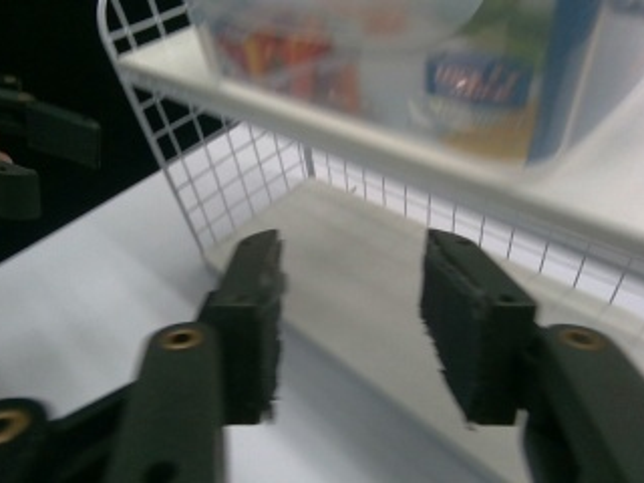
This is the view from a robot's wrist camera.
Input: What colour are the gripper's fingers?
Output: The gripper's fingers are black.
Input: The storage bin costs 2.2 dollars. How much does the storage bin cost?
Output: The storage bin costs 2.2 dollars.
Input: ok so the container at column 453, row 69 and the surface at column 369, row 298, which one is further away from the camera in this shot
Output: surface at column 369, row 298
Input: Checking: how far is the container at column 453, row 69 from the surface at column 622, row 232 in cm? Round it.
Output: 7
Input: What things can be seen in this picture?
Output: There is a rack with shelves and wire mesh sides, a clear container with colourful printing on the upper shelf, a white surface and a robot gripper.
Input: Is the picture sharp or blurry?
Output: Rather blurry overall
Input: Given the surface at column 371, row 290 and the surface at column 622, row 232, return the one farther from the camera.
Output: surface at column 371, row 290
